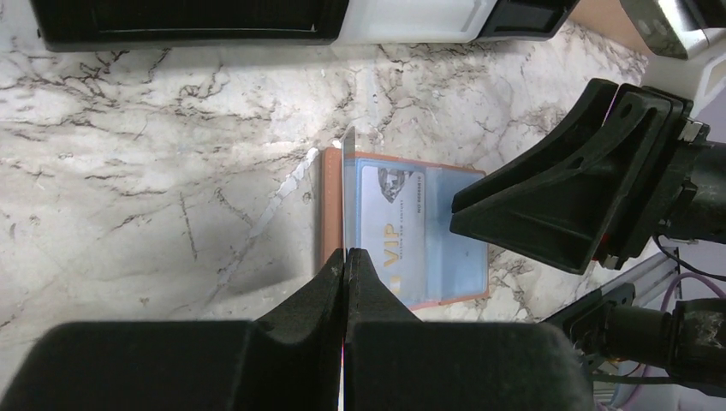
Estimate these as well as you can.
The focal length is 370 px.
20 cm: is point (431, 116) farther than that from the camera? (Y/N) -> Y
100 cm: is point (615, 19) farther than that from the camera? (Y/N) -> N
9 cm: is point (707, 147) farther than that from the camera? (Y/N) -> Y
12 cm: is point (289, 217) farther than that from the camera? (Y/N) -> Y
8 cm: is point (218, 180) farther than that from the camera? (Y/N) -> Y
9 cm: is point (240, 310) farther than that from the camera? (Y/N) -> Y
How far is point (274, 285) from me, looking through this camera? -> 19.9 cm
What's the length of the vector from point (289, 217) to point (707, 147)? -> 21.1 cm
